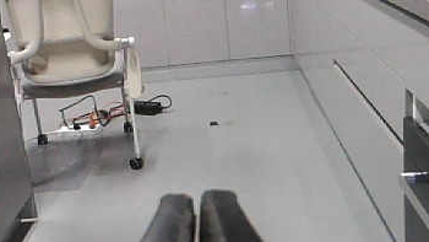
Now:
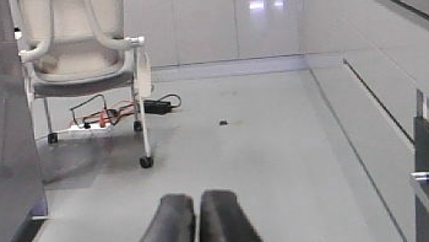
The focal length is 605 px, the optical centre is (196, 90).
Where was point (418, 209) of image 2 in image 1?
[407, 209]
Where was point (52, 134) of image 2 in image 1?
[41, 135]
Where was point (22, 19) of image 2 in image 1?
[11, 19]
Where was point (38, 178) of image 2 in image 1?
[27, 180]
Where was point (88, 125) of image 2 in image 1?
[78, 127]
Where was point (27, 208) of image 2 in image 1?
[16, 210]
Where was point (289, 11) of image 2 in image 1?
[280, 12]
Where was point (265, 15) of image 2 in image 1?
[256, 15]
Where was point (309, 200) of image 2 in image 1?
[300, 201]
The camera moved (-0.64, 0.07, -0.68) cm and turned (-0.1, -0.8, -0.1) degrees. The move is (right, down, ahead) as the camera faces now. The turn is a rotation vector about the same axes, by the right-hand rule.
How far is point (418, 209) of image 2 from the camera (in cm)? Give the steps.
Same point in image 1: (407, 209)
Lens distortion: small
Without the rotation = (407, 209) rotated by (0.1, 0.8, 0.1) degrees = (416, 209)
Disparity in x = 416 - 418 = -2 px, too small to triangulate
Depth by eye ≈ 150.6 cm
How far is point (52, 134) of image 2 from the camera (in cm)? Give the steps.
Same point in image 1: (41, 135)
Lens distortion: small
Without the rotation = (41, 135) rotated by (0.1, 0.8, 0.1) degrees = (50, 134)
Disparity in x = 50 - 52 = -2 px, too small to triangulate
Depth by eye ≈ 311.2 cm
